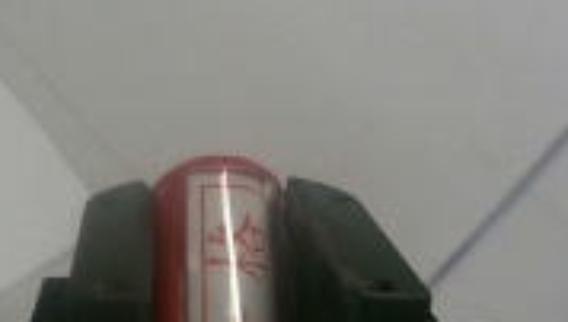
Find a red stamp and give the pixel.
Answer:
(231, 304)

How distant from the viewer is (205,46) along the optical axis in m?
0.300

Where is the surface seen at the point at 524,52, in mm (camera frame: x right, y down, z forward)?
(100, -46, 323)

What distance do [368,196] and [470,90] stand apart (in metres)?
0.073

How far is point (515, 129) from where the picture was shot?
0.295 meters

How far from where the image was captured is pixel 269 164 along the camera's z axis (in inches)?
10.51

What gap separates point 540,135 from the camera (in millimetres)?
294

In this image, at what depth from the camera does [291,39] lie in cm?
30.8

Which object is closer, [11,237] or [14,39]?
[11,237]

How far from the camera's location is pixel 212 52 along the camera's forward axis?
11.73 inches

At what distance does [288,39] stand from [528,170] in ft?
0.356

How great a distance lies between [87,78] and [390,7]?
0.140 m

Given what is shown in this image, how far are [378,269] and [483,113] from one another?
0.230 meters

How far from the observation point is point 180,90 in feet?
0.927

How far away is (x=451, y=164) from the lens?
279mm

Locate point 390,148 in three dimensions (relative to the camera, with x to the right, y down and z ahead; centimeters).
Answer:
(4.0, -0.5, 28.0)

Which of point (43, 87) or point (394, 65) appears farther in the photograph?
point (394, 65)

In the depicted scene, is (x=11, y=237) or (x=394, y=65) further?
(x=394, y=65)
